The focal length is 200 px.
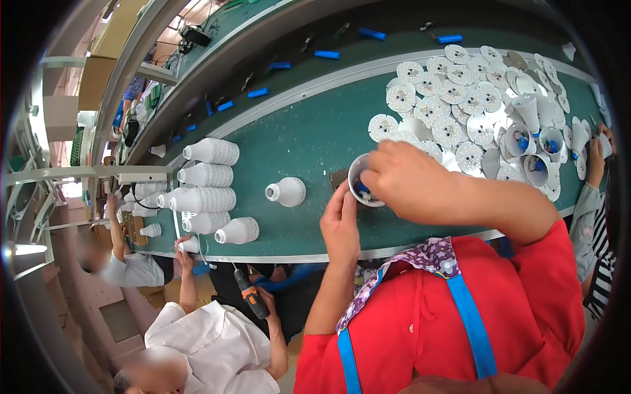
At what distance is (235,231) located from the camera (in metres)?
0.455

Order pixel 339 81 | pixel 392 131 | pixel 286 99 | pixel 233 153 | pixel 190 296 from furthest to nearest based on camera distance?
pixel 190 296 > pixel 233 153 > pixel 286 99 > pixel 339 81 > pixel 392 131

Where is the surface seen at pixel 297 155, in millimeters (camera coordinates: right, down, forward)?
(-40, -113, 445)

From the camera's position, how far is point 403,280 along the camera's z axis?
23.8cm

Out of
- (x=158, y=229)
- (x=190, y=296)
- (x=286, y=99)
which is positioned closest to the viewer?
(x=286, y=99)

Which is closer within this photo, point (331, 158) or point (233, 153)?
point (331, 158)

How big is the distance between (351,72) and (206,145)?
1.236 feet

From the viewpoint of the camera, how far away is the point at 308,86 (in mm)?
422

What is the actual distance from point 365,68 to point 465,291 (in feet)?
1.468

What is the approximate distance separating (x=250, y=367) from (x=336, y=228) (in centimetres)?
73.2

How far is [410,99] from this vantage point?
327 millimetres

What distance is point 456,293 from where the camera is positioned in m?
0.162

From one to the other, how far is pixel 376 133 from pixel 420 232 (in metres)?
0.214

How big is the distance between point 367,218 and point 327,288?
0.160 m

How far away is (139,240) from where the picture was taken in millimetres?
901

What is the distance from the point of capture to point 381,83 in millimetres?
354

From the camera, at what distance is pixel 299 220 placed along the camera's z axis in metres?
0.456

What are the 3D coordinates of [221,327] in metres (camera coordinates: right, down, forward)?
(-0.353, 0.457, 0.600)

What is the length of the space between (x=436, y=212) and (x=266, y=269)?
98.7cm

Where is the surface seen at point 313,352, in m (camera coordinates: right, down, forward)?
(-0.002, 0.226, 0.252)

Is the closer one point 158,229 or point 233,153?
point 233,153

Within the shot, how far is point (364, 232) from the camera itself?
392 millimetres

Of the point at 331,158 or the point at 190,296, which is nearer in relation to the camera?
the point at 331,158
